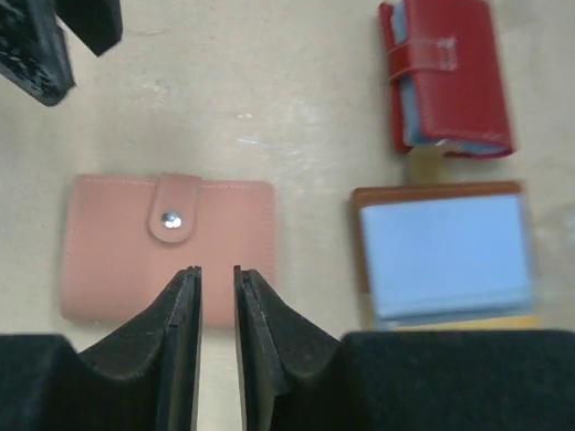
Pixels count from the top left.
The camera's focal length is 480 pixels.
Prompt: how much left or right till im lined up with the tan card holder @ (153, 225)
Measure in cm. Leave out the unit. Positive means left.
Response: 3

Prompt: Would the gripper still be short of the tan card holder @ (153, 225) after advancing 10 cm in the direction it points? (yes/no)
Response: no

